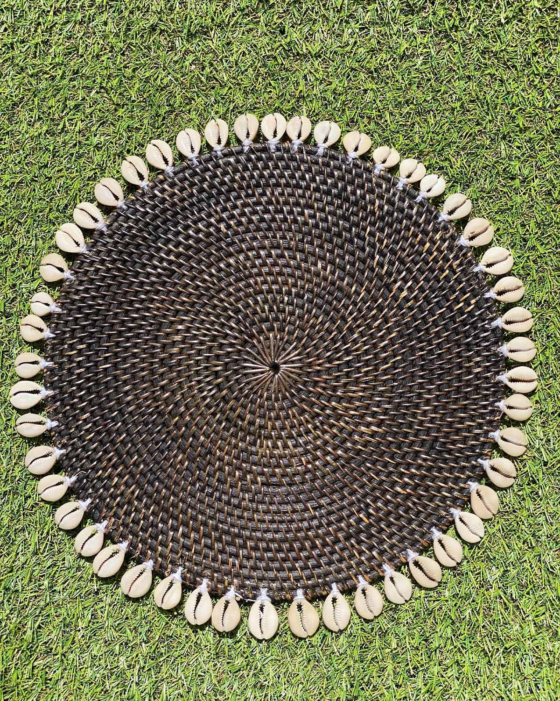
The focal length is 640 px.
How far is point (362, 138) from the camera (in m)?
0.43
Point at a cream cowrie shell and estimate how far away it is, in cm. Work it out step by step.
Position in the image: (302, 617)
Endpoints: (297, 590), (306, 637)
Apparent span = √((306 − 297)² + (637 − 590)²) = 48 px
Real span ≈ 3.1 cm
Distance = focal length × real span ÷ apparent span = 640 × 3.1 ÷ 48 = 41.3 cm
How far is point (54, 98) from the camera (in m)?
0.45
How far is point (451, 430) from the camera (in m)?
0.40
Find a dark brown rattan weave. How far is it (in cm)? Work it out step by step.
Position in the image: (273, 372)
Endpoints: (56, 442), (493, 302)
Apparent span = √((493 − 56)² + (442 − 302)²) = 459 px
Real span ≈ 28.7 cm
Distance = focal length × real span ÷ apparent span = 640 × 28.7 ÷ 459 = 40.0 cm
